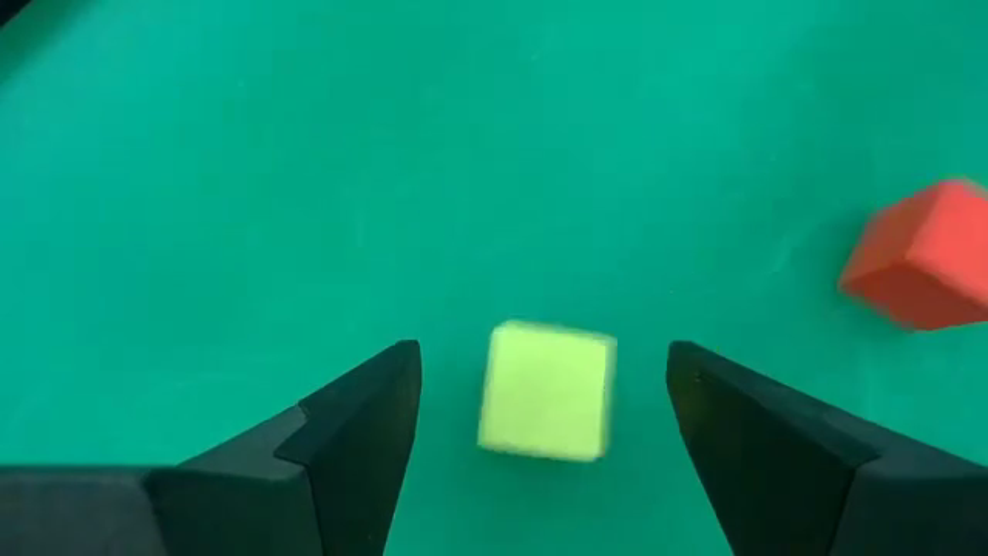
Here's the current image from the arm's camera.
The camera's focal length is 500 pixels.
Operator: How broad is the yellow-green cube at (544,391)? Round it.
Robot: Approximately 3 centimetres.
Operator: Straight-line distance, the red cube at (923,254) to the yellow-green cube at (544,391)? Round it.
Robot: About 11 centimetres apart.
